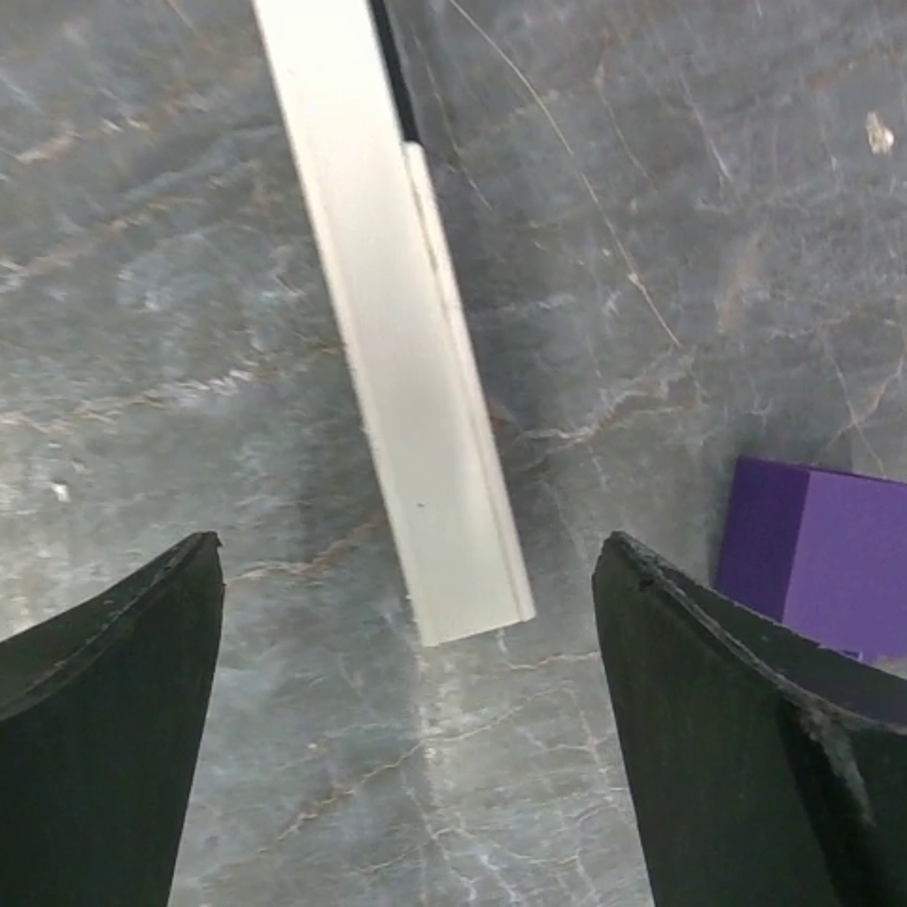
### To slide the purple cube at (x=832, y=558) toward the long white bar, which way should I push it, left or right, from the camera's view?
left

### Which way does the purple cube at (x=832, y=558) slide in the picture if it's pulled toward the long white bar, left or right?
left

